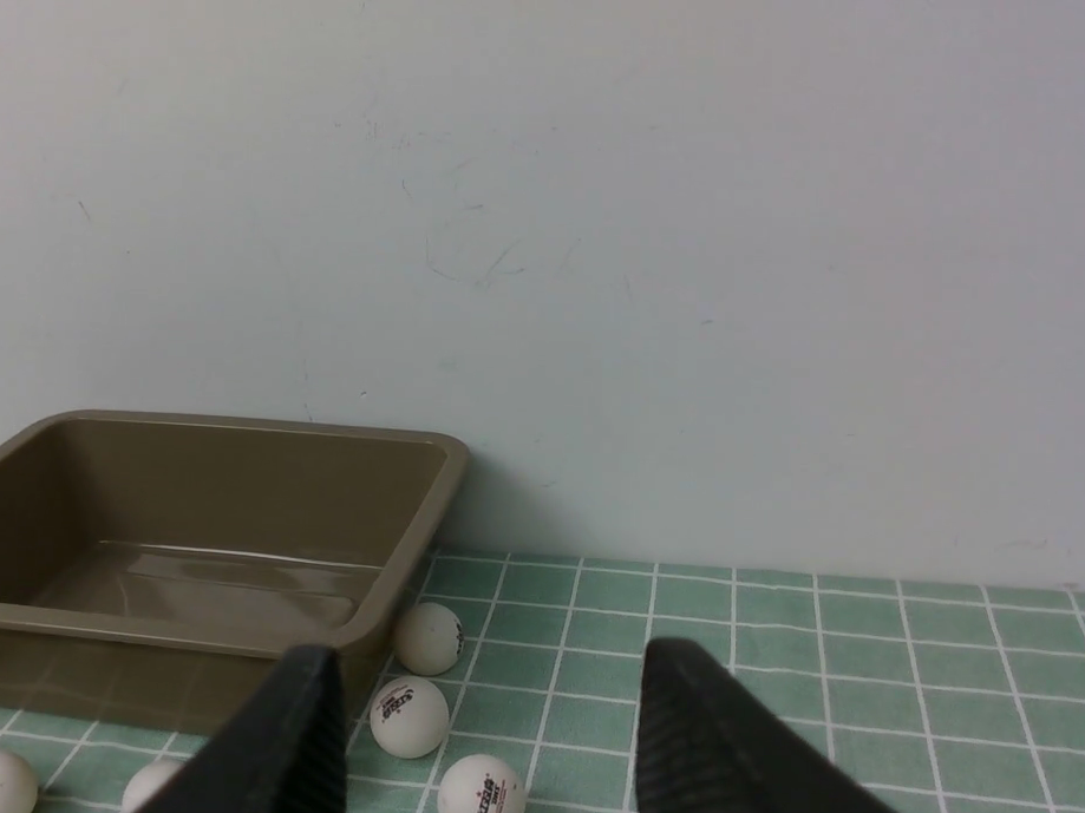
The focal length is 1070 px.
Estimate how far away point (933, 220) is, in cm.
56.4
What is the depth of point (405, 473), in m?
0.69
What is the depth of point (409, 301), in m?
0.66
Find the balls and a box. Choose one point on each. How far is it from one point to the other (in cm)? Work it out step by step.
Balls: pixel (409, 715), depth: about 53.3 cm
Box: pixel (90, 623), depth: about 52.6 cm
Gap across the image: about 16.3 cm
Depth gap = 53.3 - 52.6 = 0.7 cm
Distance = sqrt(gap across the image^2 + depth gap^2) = sqrt(16.3^2 + 0.7^2) = 16.3 cm
